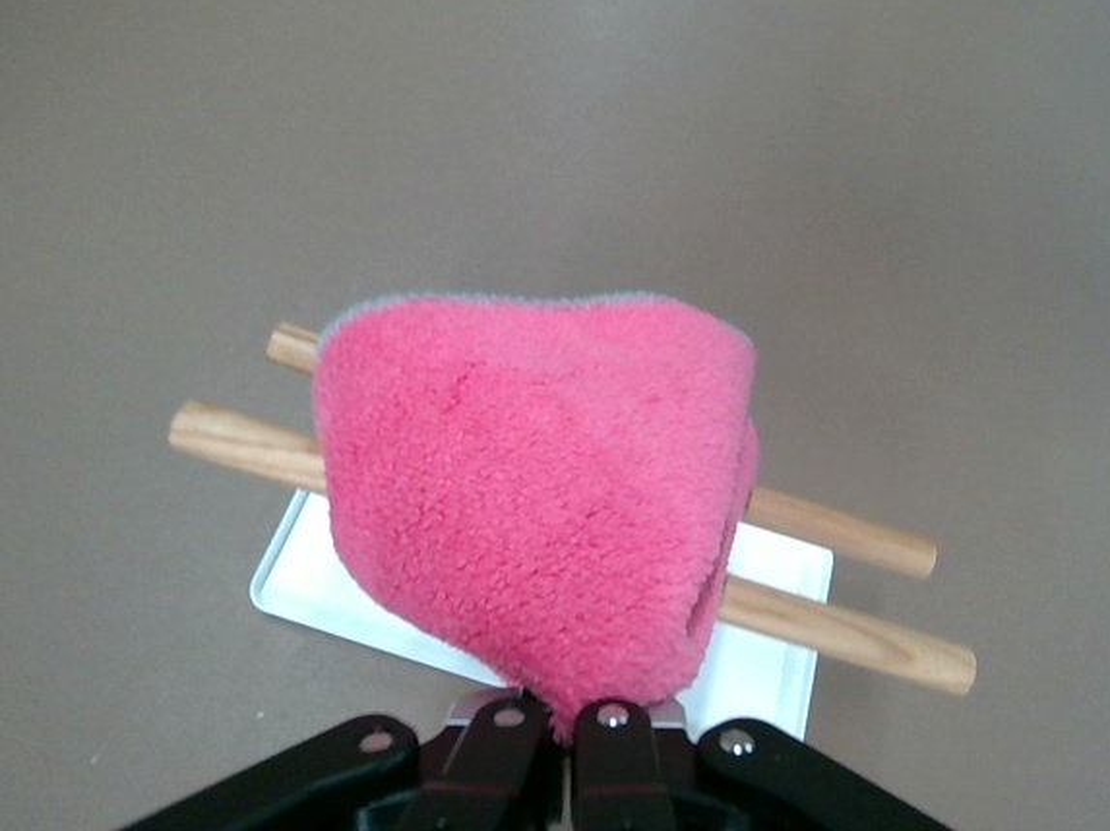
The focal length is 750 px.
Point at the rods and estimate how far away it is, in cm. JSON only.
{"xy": [853, 626], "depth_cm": 21.6}
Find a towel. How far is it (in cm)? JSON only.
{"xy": [533, 502], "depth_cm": 14.6}
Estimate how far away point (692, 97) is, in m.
0.458
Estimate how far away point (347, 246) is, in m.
0.375
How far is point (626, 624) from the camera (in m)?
0.132
